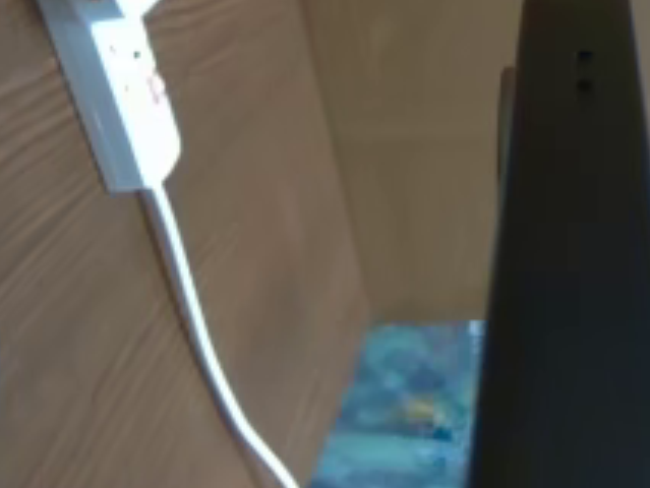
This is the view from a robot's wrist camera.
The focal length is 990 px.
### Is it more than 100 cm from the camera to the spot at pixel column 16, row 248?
No.

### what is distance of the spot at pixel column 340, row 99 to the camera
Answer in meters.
Roughly 1.00 m.

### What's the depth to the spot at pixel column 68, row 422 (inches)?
Roughly 22 in.

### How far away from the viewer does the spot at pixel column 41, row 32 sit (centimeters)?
Roughly 57 cm.

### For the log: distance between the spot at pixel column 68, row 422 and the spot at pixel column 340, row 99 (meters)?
Roughly 0.51 m.

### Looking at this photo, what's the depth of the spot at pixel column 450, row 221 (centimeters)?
Roughly 104 cm.

